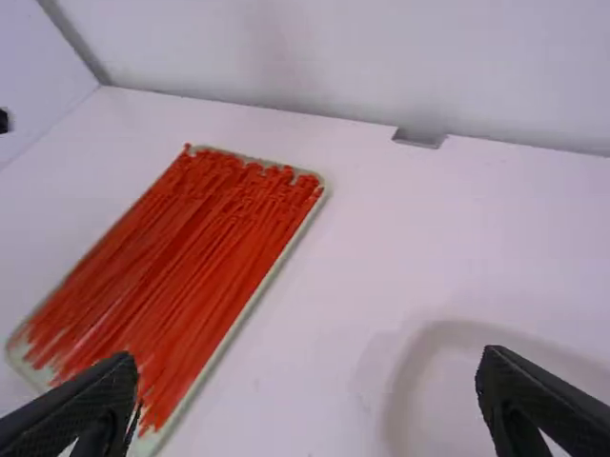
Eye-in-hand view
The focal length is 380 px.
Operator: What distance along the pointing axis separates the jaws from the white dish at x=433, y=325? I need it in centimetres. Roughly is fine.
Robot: About 20 cm.
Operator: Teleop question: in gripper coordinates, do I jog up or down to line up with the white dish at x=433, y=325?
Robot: Down.
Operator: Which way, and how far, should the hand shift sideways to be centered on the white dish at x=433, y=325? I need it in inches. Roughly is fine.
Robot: Right 5 in.
